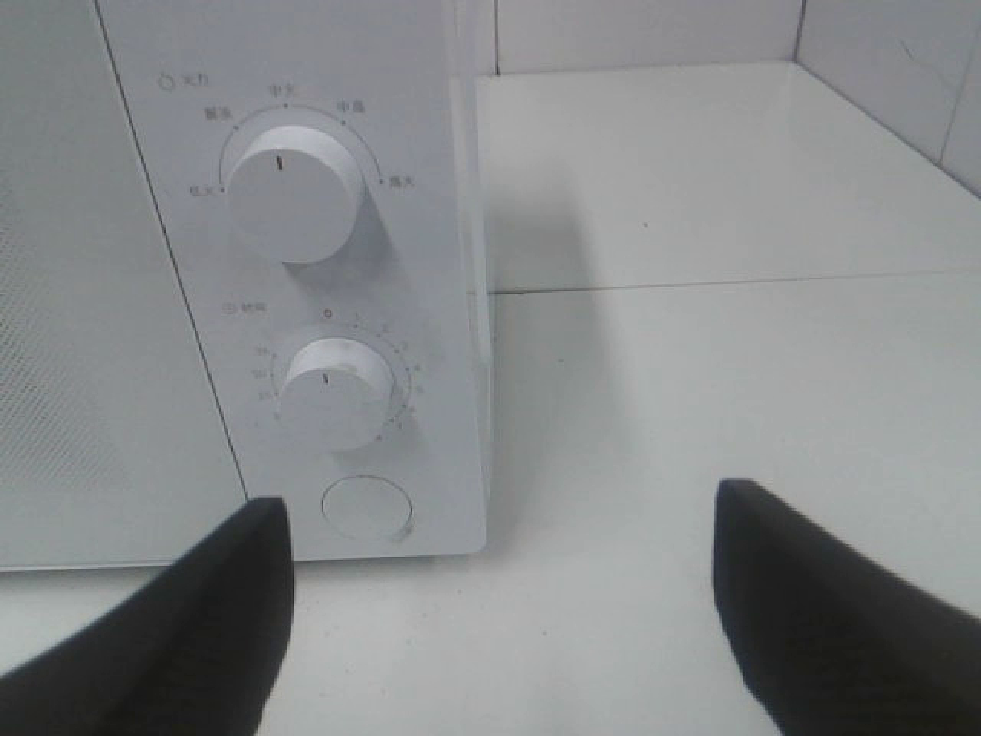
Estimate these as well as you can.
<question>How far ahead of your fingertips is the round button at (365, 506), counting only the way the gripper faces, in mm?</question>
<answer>approx. 171 mm</answer>
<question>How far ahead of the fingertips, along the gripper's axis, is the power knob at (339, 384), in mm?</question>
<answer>approx. 140 mm</answer>
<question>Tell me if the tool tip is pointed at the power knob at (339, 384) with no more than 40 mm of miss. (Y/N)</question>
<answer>N</answer>
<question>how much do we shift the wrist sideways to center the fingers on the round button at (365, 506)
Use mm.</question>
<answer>left: 52 mm</answer>
